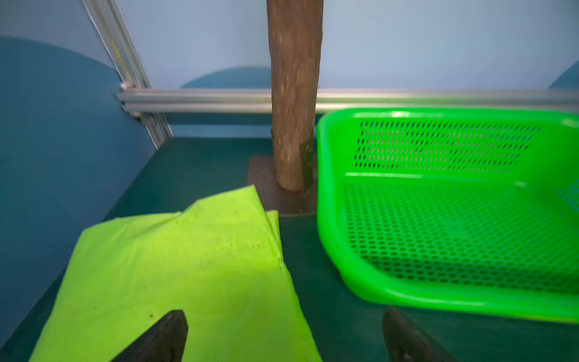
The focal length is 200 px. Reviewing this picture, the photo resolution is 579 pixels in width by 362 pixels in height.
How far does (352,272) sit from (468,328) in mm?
149

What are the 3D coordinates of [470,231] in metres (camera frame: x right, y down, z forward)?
(0.234, 0.056, 0.257)

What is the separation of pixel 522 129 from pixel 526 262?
16.1cm

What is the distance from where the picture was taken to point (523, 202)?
0.288m

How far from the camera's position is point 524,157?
11.39 inches

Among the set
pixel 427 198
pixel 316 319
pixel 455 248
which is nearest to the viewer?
pixel 316 319

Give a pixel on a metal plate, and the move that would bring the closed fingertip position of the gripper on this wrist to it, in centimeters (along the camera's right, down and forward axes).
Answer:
(269, 188), offset (-2.7, -4.5, 21.7)

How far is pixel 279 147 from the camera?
0.900ft

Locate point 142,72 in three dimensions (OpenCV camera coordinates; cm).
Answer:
(-28.1, -20.4, 39.3)

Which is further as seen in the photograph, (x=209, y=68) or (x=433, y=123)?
(x=209, y=68)

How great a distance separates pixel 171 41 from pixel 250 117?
183 mm

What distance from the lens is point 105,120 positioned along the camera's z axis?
0.345 metres

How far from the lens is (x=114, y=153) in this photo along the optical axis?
36.1cm

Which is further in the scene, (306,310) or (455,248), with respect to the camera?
(455,248)

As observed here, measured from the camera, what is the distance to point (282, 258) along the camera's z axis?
0.225 meters

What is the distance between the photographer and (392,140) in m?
0.295

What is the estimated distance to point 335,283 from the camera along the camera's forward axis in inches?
8.56

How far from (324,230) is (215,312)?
128mm
